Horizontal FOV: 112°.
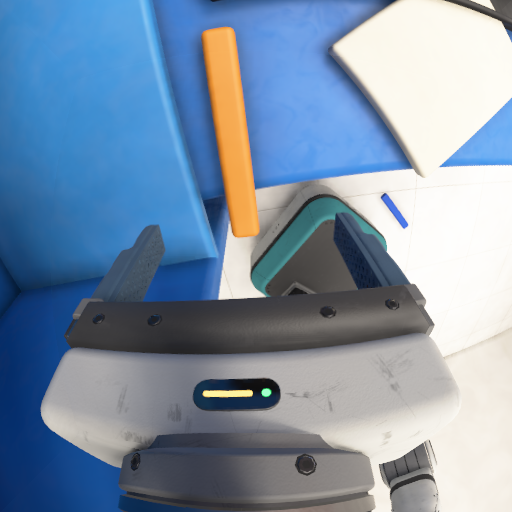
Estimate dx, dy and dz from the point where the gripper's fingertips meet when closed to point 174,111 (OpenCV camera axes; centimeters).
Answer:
(-8.0, -13.6, 7.4)

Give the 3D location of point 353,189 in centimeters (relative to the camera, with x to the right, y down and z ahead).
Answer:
(43.2, -29.5, 108.2)

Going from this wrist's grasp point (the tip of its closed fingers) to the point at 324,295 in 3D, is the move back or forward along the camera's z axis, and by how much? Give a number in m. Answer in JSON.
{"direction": "back", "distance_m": 0.086}

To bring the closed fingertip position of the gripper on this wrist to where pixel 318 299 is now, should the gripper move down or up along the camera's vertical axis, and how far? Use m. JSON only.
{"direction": "down", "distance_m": 0.028}

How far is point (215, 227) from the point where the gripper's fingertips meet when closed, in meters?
0.24

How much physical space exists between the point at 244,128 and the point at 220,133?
0.084 feet

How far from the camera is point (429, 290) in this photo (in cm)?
144.5

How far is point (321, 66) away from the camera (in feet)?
0.76

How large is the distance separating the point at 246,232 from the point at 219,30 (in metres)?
0.23

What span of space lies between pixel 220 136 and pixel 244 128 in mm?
27

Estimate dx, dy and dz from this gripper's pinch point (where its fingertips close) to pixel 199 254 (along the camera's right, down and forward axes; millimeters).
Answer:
(-66, 14, 164)

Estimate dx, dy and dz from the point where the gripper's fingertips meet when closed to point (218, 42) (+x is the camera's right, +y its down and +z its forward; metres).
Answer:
(-0.032, -0.196, 0.035)

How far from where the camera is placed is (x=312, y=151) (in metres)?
0.29

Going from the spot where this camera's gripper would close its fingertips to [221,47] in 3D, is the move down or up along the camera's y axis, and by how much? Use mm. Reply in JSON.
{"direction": "up", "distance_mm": 191}

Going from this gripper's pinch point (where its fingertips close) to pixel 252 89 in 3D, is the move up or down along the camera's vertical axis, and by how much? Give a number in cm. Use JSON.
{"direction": "up", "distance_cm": 16.6}

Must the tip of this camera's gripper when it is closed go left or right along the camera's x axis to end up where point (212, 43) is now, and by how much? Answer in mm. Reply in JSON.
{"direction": "left", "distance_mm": 38}

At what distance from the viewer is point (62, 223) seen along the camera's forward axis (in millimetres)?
293

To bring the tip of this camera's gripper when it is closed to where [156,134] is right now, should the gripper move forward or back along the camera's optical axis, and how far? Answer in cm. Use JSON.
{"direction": "forward", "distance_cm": 8.0}

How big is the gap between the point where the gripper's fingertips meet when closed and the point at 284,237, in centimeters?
81.3

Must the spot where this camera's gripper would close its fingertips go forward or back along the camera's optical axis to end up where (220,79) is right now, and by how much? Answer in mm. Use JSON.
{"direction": "forward", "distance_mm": 57}
